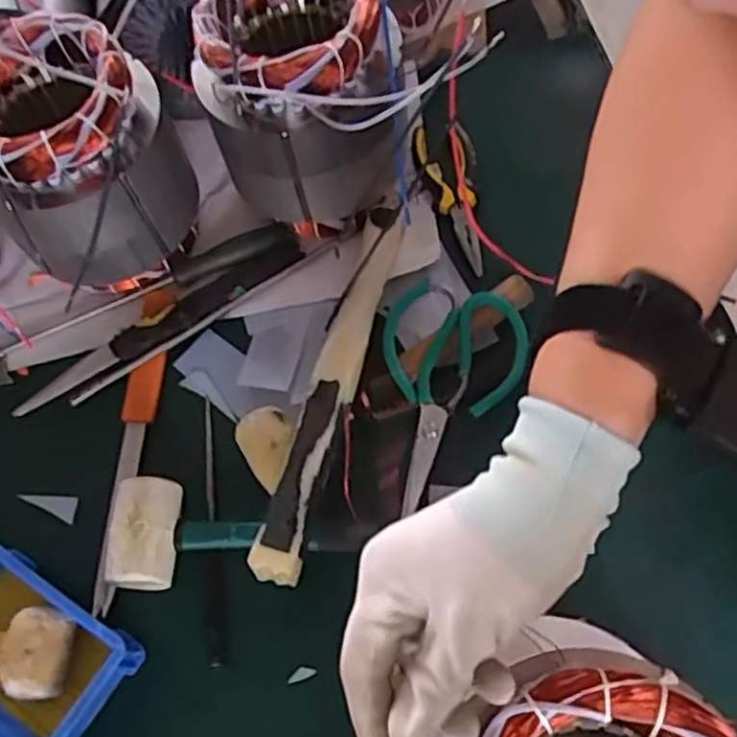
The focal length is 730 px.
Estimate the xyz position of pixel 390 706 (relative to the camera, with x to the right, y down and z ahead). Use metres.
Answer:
(0.009, 0.135, 0.286)

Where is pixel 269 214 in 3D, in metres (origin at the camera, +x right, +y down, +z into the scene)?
(-0.083, -0.129, 0.619)

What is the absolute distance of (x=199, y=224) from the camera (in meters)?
0.665

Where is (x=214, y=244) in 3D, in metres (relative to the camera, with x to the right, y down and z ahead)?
(-0.133, -0.106, 0.633)

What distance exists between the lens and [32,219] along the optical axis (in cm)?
51.7

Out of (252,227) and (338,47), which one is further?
(252,227)

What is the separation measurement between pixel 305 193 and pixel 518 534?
37.0 centimetres

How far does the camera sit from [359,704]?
28.7cm

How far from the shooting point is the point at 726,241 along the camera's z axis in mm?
323

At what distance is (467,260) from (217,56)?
0.821 ft

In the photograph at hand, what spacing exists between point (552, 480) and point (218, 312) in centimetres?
39.3

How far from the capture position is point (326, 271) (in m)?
0.626

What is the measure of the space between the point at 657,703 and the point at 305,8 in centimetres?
52.3

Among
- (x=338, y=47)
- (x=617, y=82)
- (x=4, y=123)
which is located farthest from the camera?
(x=4, y=123)

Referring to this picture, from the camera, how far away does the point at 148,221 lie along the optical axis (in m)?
0.573

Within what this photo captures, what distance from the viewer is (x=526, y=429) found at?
0.976 ft

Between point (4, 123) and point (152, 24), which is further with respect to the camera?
point (152, 24)

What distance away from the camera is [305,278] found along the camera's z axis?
24.67 inches

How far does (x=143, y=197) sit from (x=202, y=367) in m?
0.140

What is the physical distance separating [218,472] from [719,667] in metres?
0.387

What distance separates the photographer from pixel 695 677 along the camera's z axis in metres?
0.505

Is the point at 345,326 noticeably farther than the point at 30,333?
No

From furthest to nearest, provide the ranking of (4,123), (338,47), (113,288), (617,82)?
1. (113,288)
2. (4,123)
3. (338,47)
4. (617,82)
